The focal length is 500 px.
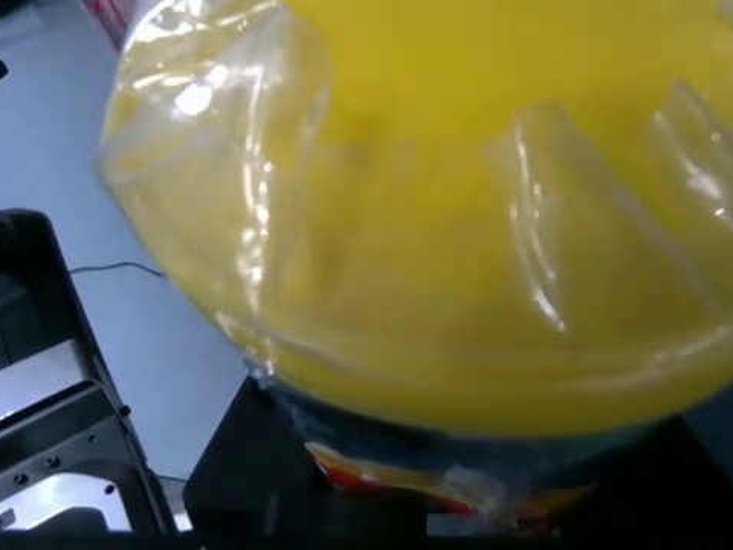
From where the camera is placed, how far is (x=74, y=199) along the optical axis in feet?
5.465

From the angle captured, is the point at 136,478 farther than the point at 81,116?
No

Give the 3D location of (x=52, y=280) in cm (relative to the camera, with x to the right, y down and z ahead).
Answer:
(-31.8, 0.6, 52.1)

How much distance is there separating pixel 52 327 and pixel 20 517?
6.49 inches

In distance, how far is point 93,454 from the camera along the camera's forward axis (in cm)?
44.1

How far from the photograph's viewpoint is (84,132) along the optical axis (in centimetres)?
183.3

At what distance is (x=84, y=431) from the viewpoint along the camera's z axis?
17.75 inches

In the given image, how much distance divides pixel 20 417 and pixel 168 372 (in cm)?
86.7

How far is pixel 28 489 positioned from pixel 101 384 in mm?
95

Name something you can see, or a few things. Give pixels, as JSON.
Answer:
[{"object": "lid", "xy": [516, 199]}]

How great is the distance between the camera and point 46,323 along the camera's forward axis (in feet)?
1.611

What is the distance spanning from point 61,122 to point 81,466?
183.9 centimetres

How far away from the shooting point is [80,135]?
1.823 metres

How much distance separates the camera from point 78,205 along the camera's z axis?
1644mm

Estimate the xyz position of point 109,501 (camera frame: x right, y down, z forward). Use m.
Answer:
(-0.204, 0.181, 0.406)

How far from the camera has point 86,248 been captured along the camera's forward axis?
60.84 inches

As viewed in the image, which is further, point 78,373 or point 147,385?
point 147,385

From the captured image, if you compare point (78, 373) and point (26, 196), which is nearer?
point (78, 373)
